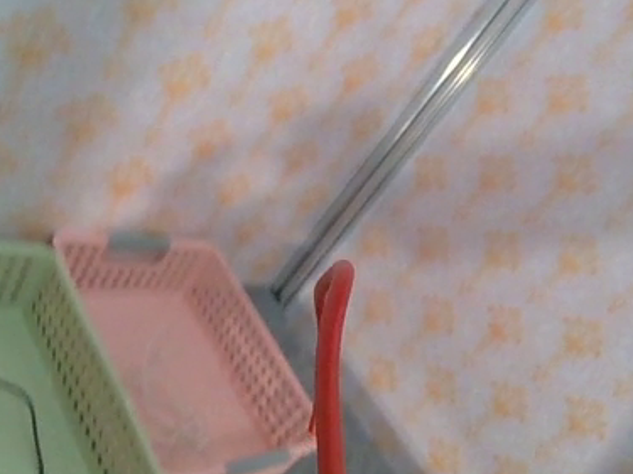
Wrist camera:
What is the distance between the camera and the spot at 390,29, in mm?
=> Looks like 744 millimetres.
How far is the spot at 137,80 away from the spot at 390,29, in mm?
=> Roughly 292 millimetres.
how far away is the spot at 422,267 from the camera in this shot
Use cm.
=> 88.3 centimetres, roughly.
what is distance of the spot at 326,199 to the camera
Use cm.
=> 93.0 centimetres.
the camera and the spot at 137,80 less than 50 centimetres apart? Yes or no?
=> no
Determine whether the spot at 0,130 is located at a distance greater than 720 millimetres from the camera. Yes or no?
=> no
